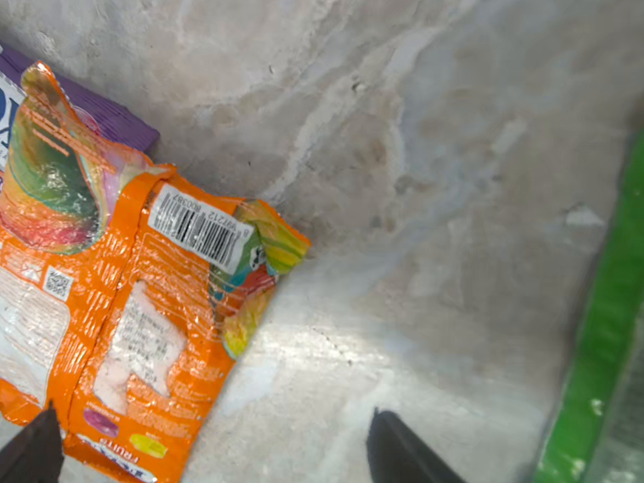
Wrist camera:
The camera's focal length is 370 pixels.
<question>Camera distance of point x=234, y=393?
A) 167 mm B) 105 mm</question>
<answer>A) 167 mm</answer>
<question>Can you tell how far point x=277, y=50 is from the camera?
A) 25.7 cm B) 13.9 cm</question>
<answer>B) 13.9 cm</answer>
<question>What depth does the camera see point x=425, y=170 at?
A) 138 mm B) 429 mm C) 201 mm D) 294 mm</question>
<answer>A) 138 mm</answer>
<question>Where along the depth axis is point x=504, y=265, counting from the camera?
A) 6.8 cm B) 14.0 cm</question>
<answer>B) 14.0 cm</answer>
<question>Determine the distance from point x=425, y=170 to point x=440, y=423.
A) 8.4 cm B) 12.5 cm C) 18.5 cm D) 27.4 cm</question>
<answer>A) 8.4 cm</answer>
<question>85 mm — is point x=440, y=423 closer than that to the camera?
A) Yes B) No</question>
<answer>B) No</answer>
